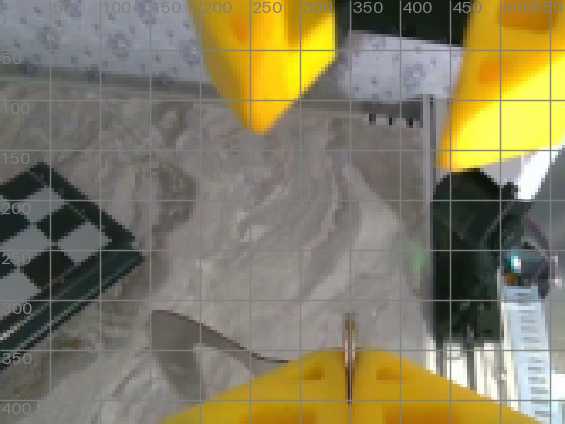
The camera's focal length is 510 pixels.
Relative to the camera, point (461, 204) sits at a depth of 46.0 cm.
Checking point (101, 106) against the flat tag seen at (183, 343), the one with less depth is the flat tag seen at (183, 343).
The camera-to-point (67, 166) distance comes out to 68.9 cm.
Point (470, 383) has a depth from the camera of 48.4 cm.
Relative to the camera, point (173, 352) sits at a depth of 51.8 cm.
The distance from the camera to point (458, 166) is 9.1 cm.
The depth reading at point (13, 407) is 48.9 cm.
